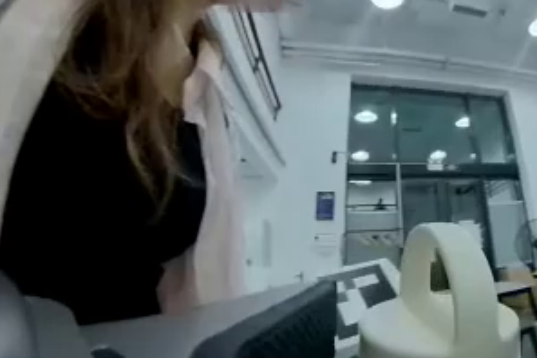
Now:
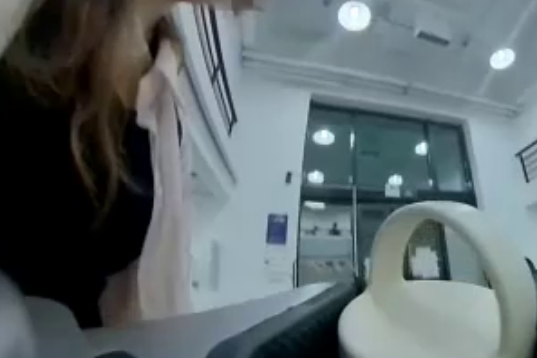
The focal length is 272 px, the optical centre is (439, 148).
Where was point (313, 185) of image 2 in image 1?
[358, 163]
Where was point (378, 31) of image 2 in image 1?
[413, 8]
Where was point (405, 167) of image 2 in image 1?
[448, 141]
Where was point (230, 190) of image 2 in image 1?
[278, 172]
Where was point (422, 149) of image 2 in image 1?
[463, 123]
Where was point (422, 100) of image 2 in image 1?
[461, 74]
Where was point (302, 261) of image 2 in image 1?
[350, 235]
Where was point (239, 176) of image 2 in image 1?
[286, 158]
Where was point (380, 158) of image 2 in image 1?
[422, 133]
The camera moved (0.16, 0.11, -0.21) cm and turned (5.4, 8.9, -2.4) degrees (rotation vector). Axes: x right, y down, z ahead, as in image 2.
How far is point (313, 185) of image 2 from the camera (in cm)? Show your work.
Same point in image 1: (358, 163)
Lens distortion: too large to triangulate
Depth by eye: about 455.9 cm
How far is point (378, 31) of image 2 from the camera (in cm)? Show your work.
Same point in image 1: (413, 8)
Lens distortion: too large to triangulate
Depth by eye: about 502.3 cm
